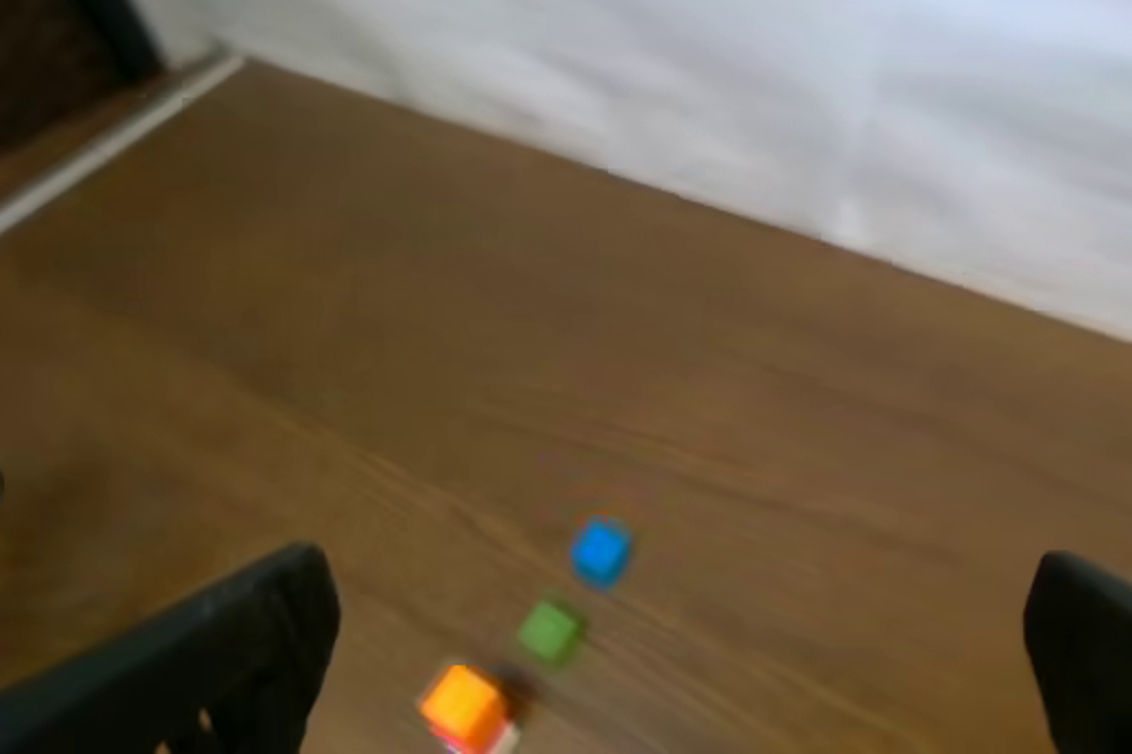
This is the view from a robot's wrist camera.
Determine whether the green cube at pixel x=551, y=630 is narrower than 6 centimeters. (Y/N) Y.
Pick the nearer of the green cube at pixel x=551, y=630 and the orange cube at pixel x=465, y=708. The orange cube.
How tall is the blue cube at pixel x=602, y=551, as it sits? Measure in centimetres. 1.9 centimeters.
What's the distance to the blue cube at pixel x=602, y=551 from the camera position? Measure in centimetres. 45.4 centimeters.
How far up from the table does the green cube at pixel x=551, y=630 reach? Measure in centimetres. 2.9 centimeters.
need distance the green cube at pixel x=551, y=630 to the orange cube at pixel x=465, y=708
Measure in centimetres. 7.5 centimeters.
